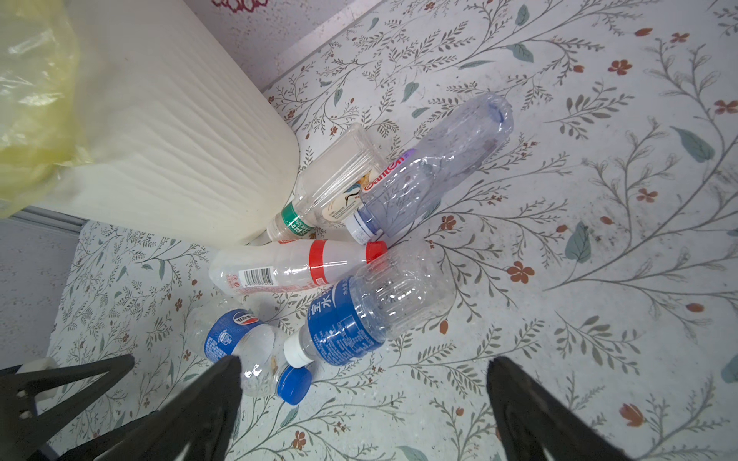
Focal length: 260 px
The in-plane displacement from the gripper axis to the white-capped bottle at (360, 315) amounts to 3 mm to the left and 66 mm down.
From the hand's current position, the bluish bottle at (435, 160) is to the right.
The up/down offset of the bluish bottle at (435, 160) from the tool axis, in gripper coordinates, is 31 mm up.
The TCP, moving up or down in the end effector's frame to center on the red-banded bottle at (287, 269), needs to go 71 mm down.
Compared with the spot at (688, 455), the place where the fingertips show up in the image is higher.
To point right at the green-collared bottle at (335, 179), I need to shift 30 mm to the left and 6 mm up.
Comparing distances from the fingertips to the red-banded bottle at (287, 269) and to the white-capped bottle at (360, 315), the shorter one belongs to the white-capped bottle.
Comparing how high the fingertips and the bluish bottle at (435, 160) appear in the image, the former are lower.
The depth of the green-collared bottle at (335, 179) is 268 mm.
